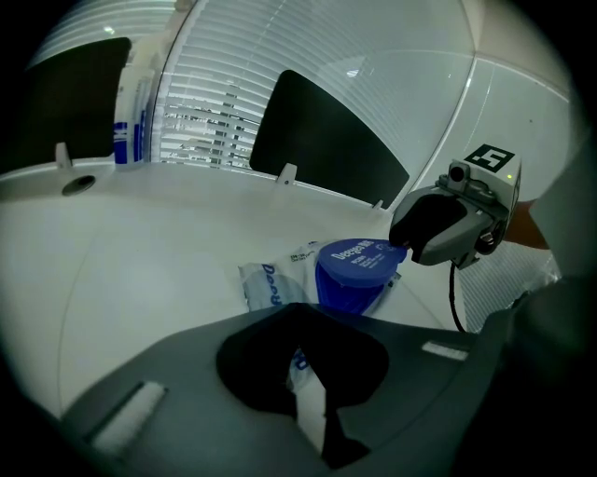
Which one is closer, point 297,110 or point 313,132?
point 297,110

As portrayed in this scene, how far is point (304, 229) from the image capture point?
22.5 cm

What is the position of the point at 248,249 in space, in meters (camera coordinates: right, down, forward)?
(-0.055, 0.014, 0.147)

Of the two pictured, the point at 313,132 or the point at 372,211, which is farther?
the point at 372,211

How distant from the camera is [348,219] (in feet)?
1.140

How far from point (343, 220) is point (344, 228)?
0.142ft

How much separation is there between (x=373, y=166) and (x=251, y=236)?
1.685 ft

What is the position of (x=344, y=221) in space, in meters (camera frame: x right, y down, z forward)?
(0.108, -0.036, 0.324)

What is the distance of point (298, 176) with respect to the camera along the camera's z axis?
0.365 metres

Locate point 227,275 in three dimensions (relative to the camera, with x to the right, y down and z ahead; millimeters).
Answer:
(-63, 34, 113)

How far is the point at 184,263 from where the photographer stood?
103 mm

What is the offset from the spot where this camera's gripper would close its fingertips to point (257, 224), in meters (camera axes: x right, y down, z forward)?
(-0.064, -0.069, 0.077)

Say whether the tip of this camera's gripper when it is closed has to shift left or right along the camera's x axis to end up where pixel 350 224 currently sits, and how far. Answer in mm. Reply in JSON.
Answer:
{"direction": "right", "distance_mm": 114}

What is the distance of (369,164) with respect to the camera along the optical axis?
44.1 centimetres

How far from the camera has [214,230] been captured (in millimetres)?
147

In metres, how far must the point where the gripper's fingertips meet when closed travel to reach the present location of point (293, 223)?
0.140

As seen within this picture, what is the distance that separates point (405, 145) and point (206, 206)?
2.561 feet

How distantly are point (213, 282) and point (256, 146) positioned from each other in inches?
11.45

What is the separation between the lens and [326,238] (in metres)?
0.232

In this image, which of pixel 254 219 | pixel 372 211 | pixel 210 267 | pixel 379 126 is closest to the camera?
pixel 210 267

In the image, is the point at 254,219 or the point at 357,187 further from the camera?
the point at 357,187

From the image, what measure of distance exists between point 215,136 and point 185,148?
7.3 centimetres

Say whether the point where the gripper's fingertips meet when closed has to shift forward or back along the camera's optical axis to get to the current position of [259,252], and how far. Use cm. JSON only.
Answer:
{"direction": "forward", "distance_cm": 4.0}

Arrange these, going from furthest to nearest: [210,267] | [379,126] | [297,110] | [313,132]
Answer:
1. [379,126]
2. [313,132]
3. [297,110]
4. [210,267]

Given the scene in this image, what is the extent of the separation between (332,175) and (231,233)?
0.364m

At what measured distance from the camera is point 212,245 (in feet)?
0.427

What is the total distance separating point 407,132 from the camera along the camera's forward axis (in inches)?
17.17
